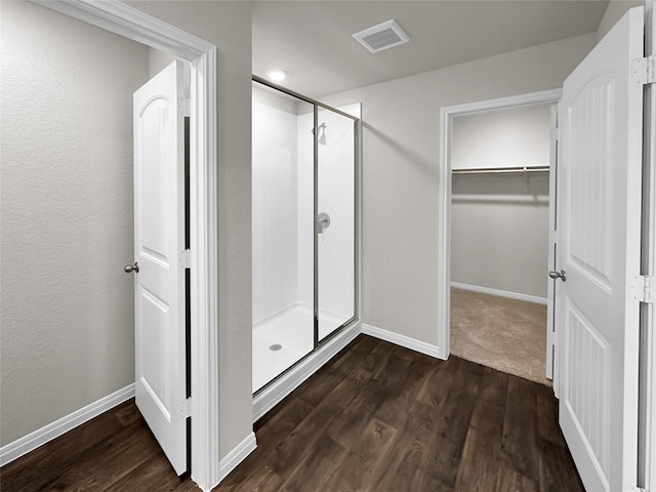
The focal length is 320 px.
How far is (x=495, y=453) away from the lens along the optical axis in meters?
1.74

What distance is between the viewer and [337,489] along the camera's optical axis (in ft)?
5.00

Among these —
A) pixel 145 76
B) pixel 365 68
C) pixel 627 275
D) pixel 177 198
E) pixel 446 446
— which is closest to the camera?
pixel 627 275

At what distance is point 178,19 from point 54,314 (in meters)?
1.70

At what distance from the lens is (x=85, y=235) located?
1.94 meters

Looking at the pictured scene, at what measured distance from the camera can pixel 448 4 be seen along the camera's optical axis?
174cm

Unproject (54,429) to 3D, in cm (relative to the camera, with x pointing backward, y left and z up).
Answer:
(-184, 157, -106)

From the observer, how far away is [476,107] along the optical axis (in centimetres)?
248

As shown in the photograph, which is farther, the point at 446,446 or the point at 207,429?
the point at 446,446

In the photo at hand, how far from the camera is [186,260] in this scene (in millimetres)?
1506

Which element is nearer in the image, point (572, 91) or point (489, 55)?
point (572, 91)

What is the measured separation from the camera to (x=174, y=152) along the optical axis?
57.6 inches

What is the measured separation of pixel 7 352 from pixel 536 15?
344cm

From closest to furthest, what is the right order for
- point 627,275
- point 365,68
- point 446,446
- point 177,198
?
point 627,275 → point 177,198 → point 446,446 → point 365,68

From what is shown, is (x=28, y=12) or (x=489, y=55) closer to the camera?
(x=28, y=12)

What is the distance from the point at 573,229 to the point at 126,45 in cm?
283

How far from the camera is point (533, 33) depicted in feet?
6.70

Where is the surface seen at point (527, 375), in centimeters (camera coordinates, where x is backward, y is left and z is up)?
(-249, -155, -101)

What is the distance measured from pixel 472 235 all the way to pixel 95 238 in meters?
4.46

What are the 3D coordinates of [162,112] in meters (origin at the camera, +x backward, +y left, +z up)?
(-1.59, 0.82, 0.66)

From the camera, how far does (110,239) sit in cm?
205

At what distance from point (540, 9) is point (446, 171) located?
112 centimetres

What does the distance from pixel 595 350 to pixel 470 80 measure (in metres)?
2.05
